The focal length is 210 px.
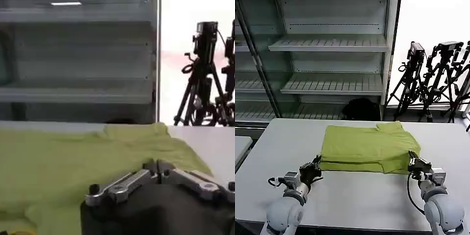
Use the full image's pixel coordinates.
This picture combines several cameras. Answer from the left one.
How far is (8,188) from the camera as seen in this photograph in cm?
32.8

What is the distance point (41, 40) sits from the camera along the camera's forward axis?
1.338 meters

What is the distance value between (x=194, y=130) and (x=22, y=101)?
2.936 feet

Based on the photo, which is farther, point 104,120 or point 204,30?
point 104,120

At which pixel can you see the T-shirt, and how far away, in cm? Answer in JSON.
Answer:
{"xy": [41, 173], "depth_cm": 35.8}

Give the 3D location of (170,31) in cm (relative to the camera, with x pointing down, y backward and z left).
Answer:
(-50.2, -118.9, -30.9)

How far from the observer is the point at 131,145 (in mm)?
417

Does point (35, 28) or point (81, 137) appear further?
point (35, 28)

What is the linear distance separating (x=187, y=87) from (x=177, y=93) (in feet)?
0.501

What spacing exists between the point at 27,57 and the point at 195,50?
1018mm

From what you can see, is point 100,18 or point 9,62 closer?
point 100,18

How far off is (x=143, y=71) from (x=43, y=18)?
0.594 m

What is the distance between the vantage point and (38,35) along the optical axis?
4.370 feet

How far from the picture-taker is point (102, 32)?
4.098 ft

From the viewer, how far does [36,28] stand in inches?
52.01

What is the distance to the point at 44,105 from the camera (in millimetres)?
1447

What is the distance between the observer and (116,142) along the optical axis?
433mm

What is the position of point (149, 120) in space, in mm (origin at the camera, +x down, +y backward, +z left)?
(23, -1343, -208)
